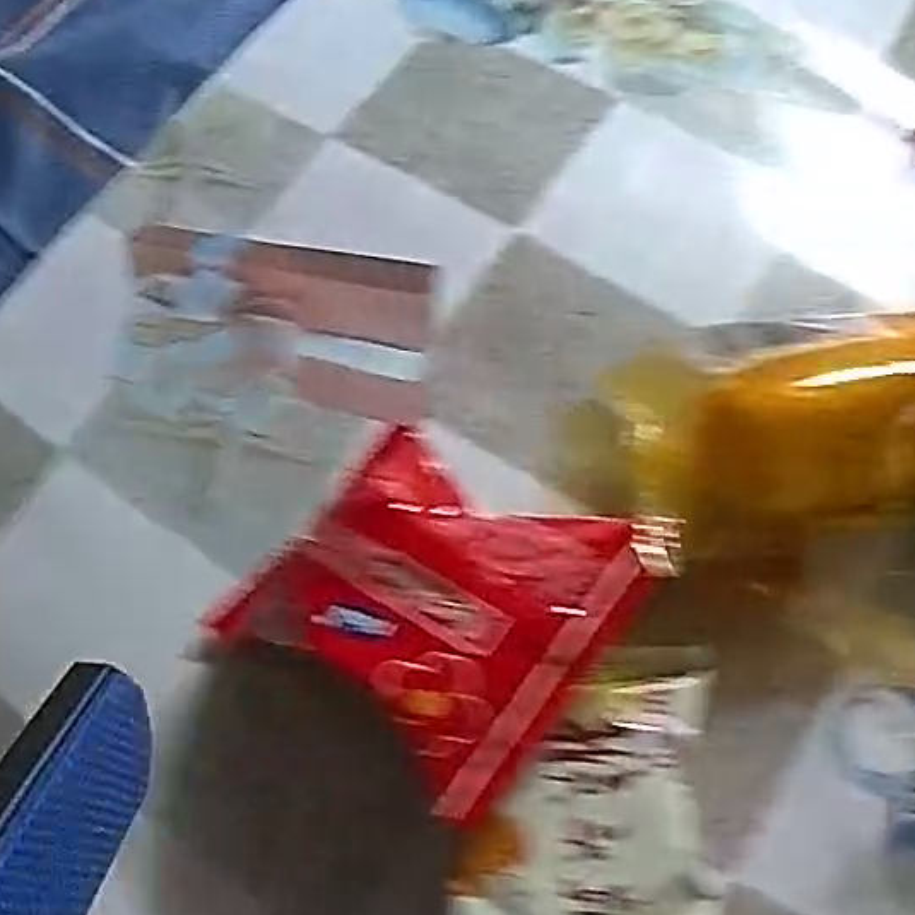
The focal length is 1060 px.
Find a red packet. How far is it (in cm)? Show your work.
Position in the image: (448, 625)
Edges: (323, 511), (571, 702)
Apparent size = sqrt((571 - 323)^2 + (702 - 511)^2) = 313 px
True size: about 6.5 cm
Distance = focal length * true size / apparent size = 1060 * 6.5 / 313 = 22.0 cm
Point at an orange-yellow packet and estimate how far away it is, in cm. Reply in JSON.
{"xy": [844, 435], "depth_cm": 22.8}
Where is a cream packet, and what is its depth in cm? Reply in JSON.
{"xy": [587, 886], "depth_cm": 20.1}
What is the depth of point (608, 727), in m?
0.216
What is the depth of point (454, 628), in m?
0.202
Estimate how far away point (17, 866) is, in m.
0.078
